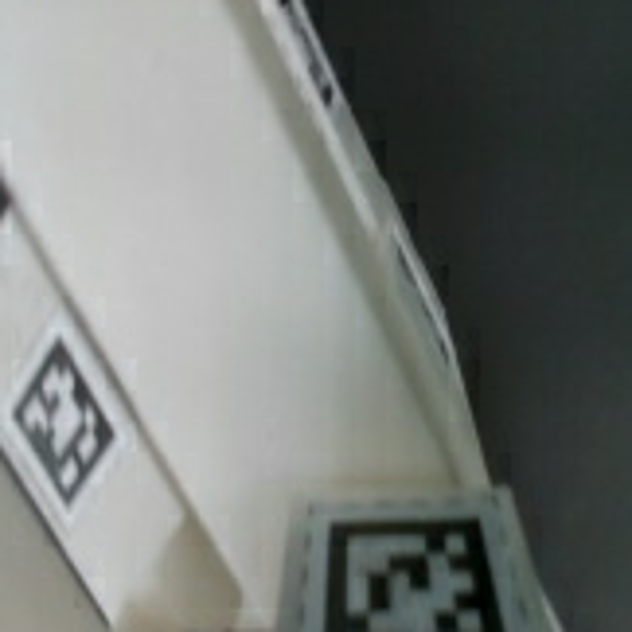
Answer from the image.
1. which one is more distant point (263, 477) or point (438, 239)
point (438, 239)
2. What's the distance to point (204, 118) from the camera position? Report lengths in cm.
roughly 8.7 cm
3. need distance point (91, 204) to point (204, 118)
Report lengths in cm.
roughly 1.8 cm
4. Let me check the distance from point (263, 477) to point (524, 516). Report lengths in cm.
roughly 12.8 cm
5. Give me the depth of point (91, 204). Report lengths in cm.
roughly 9.0 cm
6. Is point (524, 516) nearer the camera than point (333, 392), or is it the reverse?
point (333, 392)
